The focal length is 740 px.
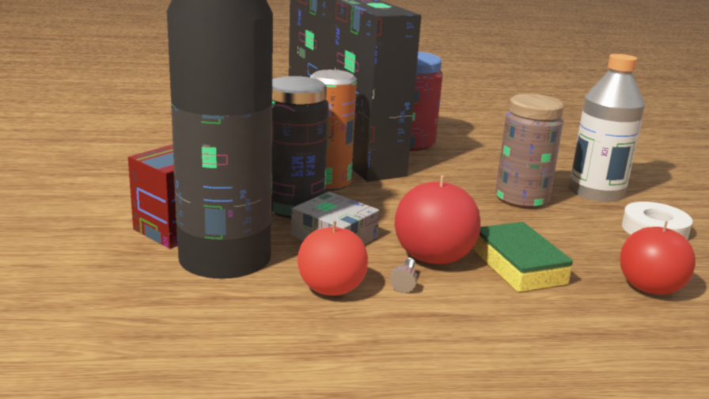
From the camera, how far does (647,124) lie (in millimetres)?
1198

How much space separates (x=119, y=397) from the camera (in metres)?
0.52

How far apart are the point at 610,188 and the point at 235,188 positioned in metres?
0.47

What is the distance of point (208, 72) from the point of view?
1.969 ft

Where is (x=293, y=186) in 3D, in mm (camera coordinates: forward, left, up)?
(781, 65, 14)

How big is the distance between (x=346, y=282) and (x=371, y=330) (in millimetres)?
48

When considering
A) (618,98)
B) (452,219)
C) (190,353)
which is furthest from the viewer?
(618,98)

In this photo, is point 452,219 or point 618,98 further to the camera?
point 618,98

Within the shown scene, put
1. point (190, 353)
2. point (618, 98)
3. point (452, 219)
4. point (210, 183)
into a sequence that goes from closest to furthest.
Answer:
point (190, 353) < point (210, 183) < point (452, 219) < point (618, 98)

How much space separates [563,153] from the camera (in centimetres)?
104.7

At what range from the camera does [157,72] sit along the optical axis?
1.33m

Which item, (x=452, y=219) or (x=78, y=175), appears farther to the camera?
(x=78, y=175)

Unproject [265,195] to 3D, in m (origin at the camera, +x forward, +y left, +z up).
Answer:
(0.673, 0.081, 0.003)

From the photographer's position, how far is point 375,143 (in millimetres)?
892

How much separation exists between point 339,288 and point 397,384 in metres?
0.12

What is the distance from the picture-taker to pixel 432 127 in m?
1.02

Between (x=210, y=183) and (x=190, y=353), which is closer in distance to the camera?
(x=190, y=353)

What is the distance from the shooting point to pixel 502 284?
27.37 inches

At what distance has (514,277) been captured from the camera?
68.4 centimetres

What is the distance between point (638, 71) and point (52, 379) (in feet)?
4.45

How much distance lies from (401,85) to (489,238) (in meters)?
0.24

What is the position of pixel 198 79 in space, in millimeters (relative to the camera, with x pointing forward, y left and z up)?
(604, 127, 98)

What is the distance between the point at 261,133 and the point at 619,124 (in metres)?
0.44
